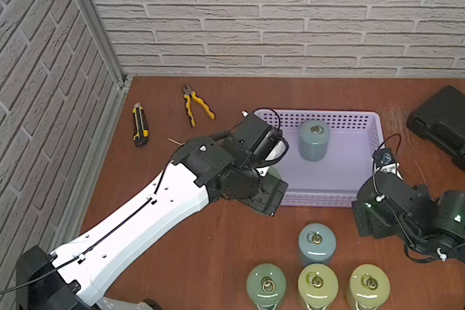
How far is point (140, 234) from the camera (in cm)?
44.2
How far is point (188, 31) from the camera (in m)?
1.13
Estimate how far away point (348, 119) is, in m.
1.05
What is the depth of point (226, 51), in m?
1.19
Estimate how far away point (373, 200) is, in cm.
54.6
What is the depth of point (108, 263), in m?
0.42
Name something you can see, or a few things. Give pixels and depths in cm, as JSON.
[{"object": "yellow black utility knife", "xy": [140, 125], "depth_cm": 108.9}]
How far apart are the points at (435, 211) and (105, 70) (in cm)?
105.1
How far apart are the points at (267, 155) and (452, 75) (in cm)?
88.5
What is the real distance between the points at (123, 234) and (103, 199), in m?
0.60
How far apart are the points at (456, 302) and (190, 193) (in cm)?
67.4
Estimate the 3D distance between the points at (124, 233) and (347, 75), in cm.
95.1
